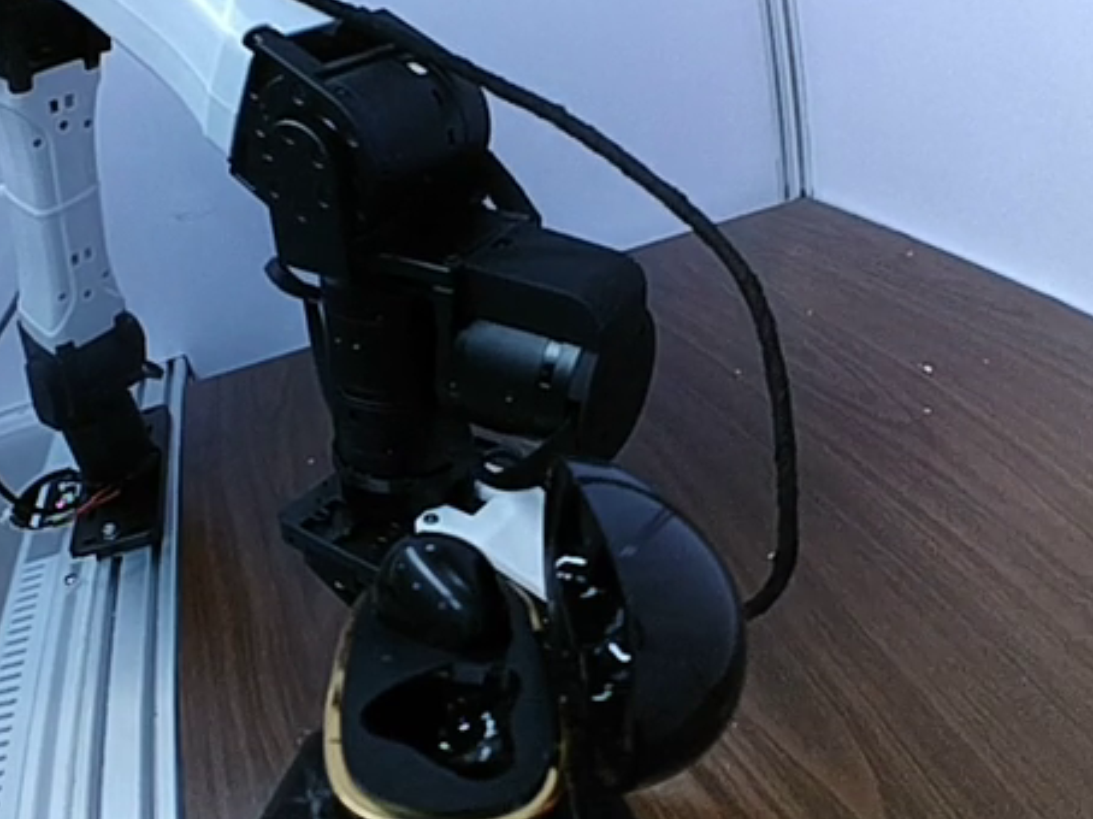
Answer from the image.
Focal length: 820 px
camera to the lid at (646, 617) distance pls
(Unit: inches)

The depth is 3.1 inches.

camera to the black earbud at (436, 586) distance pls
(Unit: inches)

The depth is 3.4 inches.

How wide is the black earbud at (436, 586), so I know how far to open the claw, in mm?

Around 14 millimeters across.

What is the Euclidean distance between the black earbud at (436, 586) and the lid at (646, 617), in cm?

Close to 2.3 centimeters.

